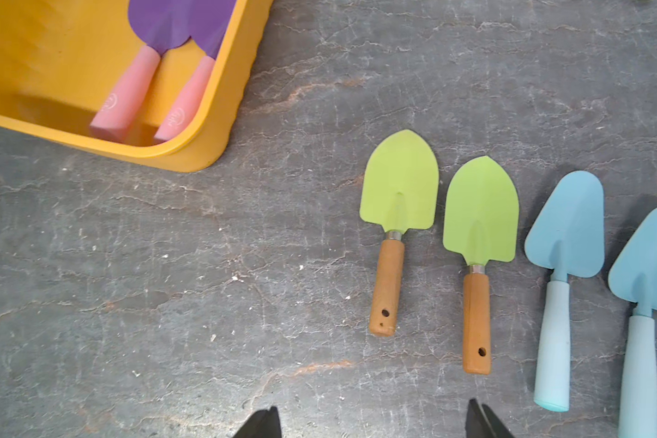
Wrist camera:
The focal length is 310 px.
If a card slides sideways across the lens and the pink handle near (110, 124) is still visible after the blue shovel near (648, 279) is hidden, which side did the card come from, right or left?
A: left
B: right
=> B
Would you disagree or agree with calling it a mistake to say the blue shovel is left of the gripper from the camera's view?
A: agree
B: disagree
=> A
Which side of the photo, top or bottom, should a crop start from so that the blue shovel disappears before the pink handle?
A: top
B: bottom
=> B
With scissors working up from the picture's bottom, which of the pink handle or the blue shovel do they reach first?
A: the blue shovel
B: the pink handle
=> A
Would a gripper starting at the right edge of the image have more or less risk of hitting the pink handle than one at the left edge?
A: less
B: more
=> A
